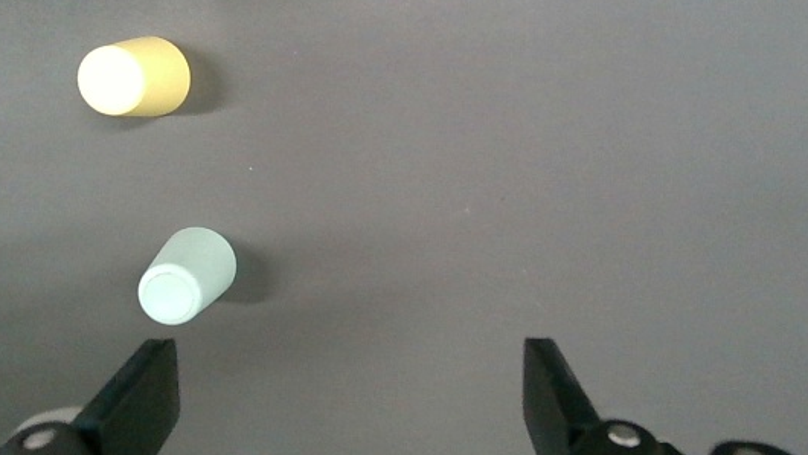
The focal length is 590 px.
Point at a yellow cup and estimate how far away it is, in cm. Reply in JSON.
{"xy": [137, 77], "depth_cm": 47.9}
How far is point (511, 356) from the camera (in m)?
0.612
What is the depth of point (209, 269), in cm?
54.2
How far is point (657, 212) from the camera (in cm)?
58.6
